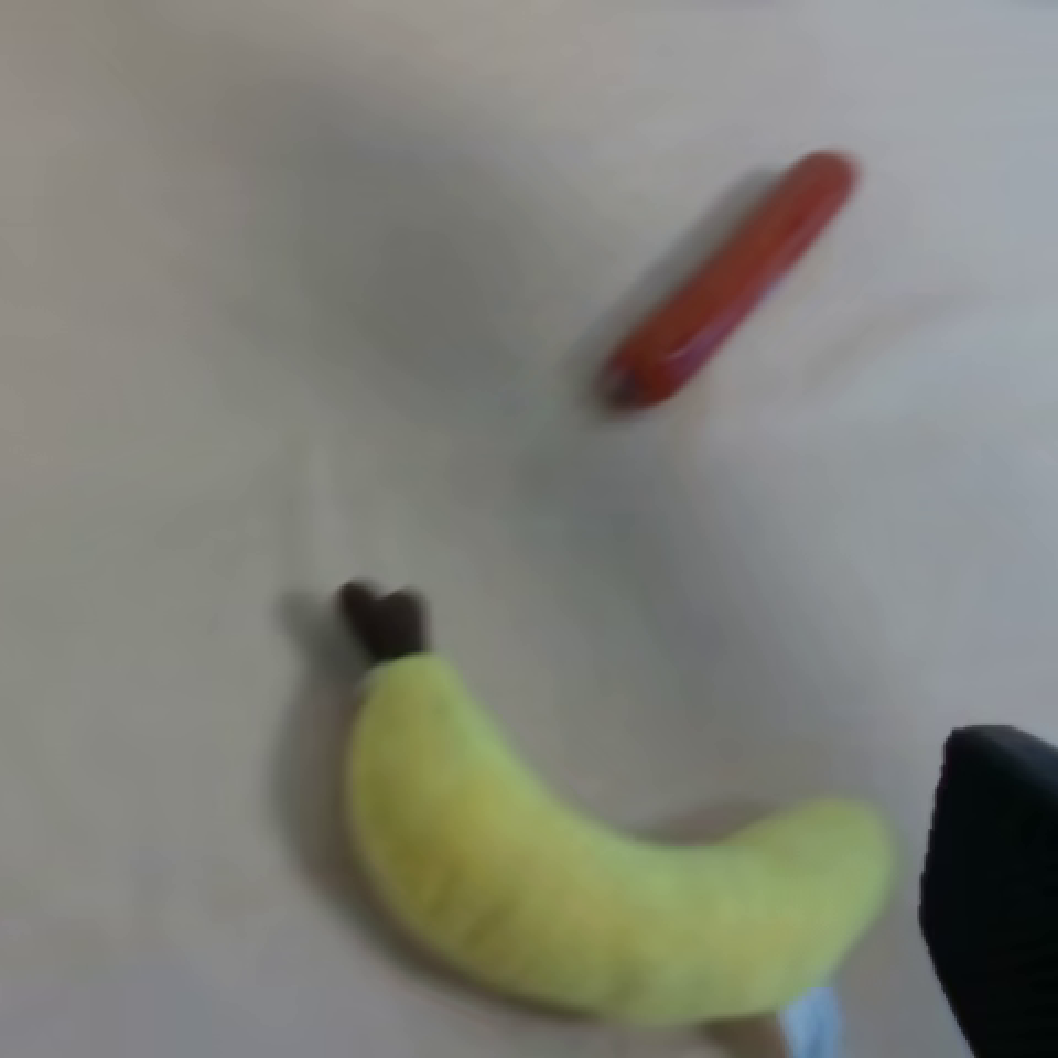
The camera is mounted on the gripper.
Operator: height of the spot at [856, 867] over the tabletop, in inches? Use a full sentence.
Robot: Relative to the tabletop, the height of the spot at [856, 867] is 1.4 inches.
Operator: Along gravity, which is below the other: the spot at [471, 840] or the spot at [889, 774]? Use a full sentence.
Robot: Of the spot at [471, 840] and the spot at [889, 774], the spot at [889, 774] is lower.
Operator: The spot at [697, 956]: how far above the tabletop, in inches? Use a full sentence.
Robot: Relative to the tabletop, the height of the spot at [697, 956] is 1.8 inches.
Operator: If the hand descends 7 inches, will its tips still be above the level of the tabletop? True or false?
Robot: true
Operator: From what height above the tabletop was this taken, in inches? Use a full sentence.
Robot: The lens's height over the tabletop is 13.8 inches.
